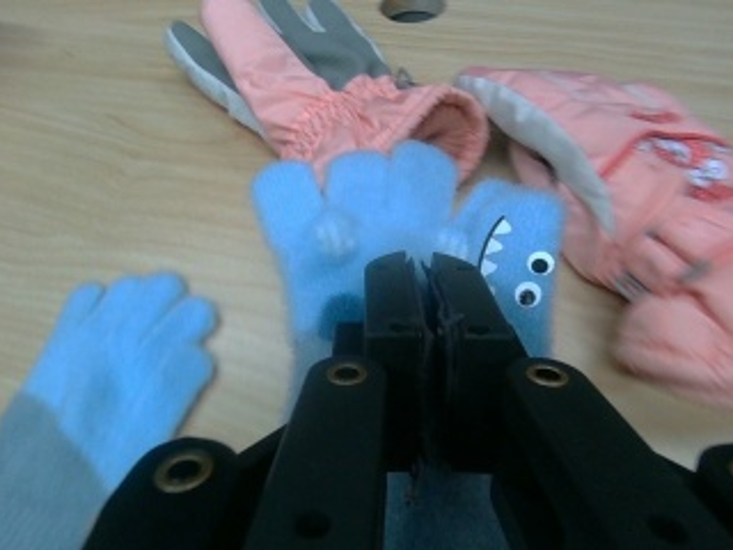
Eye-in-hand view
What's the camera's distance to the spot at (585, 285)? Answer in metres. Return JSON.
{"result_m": 0.222}
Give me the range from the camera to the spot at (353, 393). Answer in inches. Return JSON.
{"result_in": 2.6}
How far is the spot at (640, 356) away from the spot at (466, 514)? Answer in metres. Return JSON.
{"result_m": 0.132}
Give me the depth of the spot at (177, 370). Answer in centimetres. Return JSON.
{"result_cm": 20.5}
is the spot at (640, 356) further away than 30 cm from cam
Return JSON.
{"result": false}
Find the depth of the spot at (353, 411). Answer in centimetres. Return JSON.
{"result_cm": 6.3}
